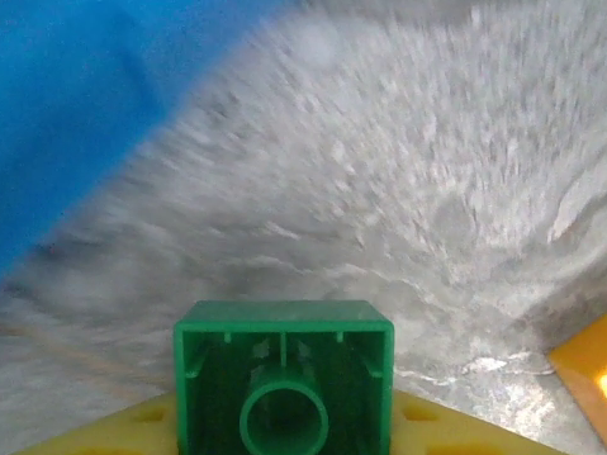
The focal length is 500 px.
The real-world distance between the green brick near [283, 404] and the table near [432, 183] is approximately 2.5 inches.
When the green brick near [283, 404] and the table near [432, 183] are compared by distance to the camera, the closer is the green brick.
The range from the camera to the point at [349, 160] is 4.8 inches.
Ranking the point at [191, 104] and the point at [314, 441] by depth, the farther comes out as the point at [191, 104].
The camera sees the point at [28, 340] at a depth of 4.6 inches.
distance from the point at [532, 336] to the point at [314, 441] is roughly 2.9 inches
